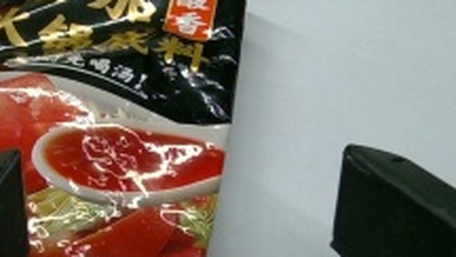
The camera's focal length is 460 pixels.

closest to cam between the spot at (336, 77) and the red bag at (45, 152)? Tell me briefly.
The red bag at (45, 152).
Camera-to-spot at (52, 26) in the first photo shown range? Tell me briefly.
Roughly 14.8 centimetres.
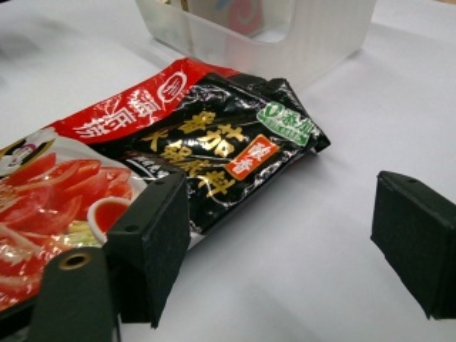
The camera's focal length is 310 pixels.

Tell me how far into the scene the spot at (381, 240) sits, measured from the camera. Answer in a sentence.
The camera is 9.4 centimetres from the spot at (381, 240).
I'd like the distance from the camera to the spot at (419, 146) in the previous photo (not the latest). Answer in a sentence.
I'd say 19.0 centimetres.
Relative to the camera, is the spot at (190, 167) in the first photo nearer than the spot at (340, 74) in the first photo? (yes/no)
yes
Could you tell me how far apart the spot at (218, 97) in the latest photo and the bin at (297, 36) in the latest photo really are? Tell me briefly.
Approximately 6.9 centimetres.
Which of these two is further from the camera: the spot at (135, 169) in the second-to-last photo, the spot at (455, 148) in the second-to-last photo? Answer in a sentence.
The spot at (455, 148) in the second-to-last photo is deeper.
